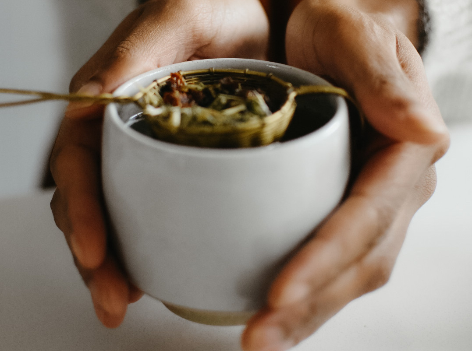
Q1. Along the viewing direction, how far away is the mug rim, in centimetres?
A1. 20.9 centimeters

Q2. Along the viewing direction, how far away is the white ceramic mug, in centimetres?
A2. 21.1 centimeters

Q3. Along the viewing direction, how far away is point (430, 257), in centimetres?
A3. 31.6 centimeters

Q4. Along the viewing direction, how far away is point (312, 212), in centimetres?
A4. 22.5 centimeters

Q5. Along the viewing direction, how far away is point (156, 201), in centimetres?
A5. 21.7 centimeters

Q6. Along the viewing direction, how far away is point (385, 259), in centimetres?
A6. 27.4 centimeters

